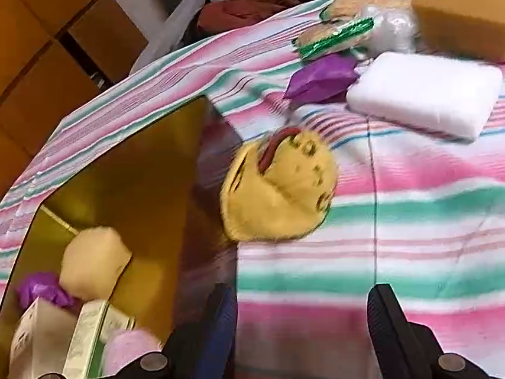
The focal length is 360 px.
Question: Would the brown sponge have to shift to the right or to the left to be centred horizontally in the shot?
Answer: left

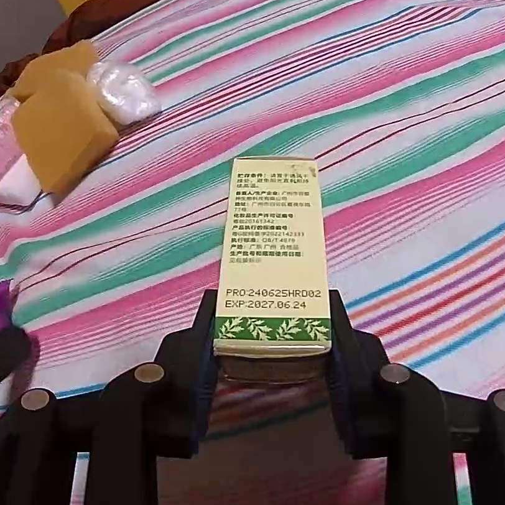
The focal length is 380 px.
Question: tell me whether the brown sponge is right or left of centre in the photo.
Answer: left

